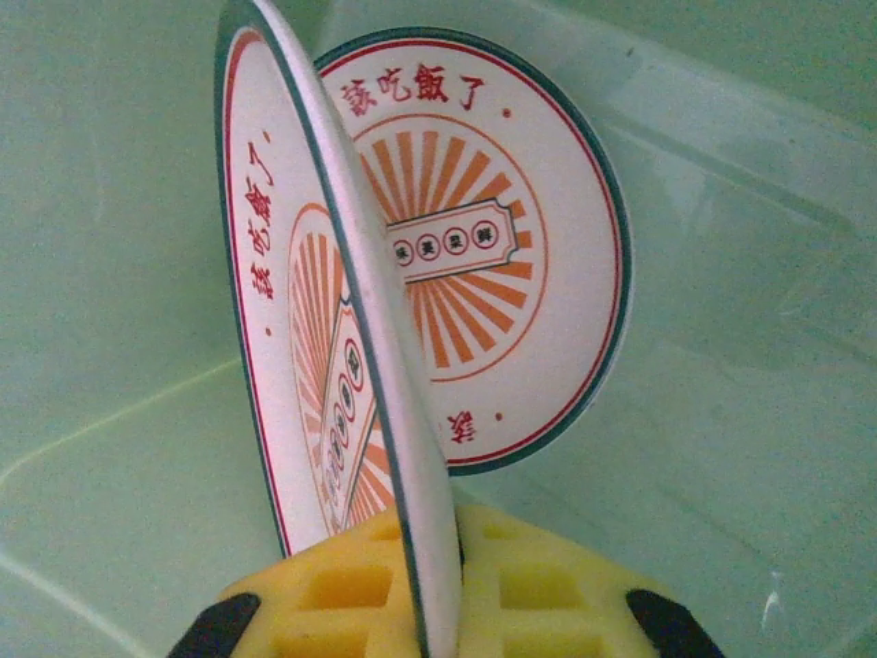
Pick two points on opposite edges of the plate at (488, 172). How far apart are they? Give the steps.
Actual size ≈ 15.6 cm
Opposite edges: (436, 29), (566, 426)
Size in pixels = √((566 - 436)² + (426 - 29)²) = 418 px
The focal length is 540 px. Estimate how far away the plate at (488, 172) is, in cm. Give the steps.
Depth = focal length × actual size / size in pixels = 540 × 15.6 / 418 = 20.2 cm
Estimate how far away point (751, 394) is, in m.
0.20
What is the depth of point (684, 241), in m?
0.19
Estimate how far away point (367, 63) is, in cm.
20.3
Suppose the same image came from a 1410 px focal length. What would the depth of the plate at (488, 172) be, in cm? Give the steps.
Depth = focal length × actual size / size in pixels = 1410 × 15.6 / 418 = 52.6 cm
